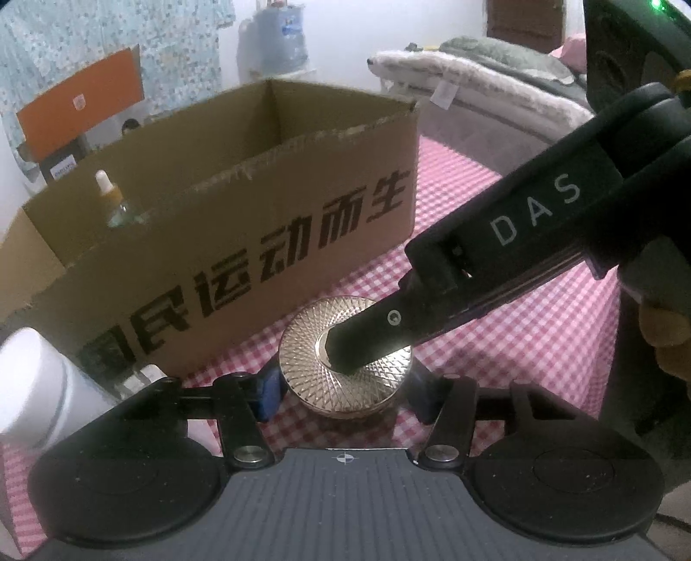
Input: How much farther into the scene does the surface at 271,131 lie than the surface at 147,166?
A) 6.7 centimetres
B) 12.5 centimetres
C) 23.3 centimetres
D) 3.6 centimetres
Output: A
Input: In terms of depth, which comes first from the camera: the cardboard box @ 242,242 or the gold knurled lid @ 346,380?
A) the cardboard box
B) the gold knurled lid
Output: B
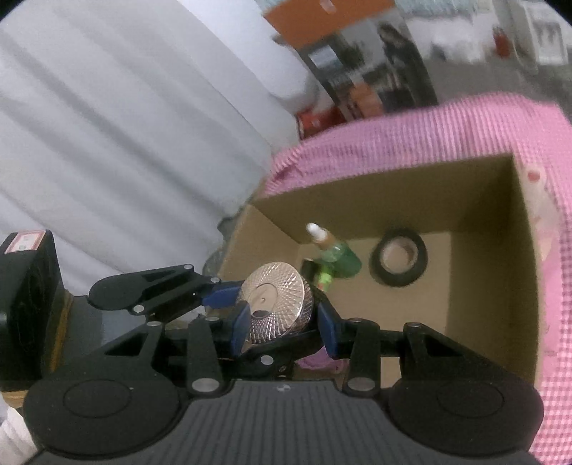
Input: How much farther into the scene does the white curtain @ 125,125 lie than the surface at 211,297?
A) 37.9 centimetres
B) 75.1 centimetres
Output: B
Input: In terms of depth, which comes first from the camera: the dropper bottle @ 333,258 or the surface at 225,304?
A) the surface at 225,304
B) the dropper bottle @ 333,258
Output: A
